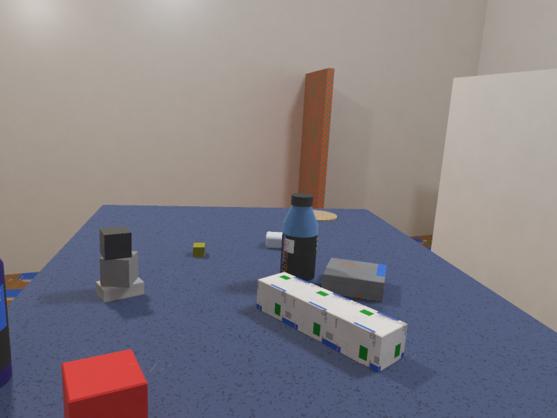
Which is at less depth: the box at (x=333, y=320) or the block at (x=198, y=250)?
the box
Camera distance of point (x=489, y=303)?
~627 mm
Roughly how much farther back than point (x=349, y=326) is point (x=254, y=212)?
~618 mm
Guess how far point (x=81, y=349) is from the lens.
~459 mm
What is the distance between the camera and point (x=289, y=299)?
~525 mm
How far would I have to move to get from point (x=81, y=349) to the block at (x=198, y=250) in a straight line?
~303 mm
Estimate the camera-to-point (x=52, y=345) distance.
~462 mm
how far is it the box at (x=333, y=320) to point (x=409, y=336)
~105 mm
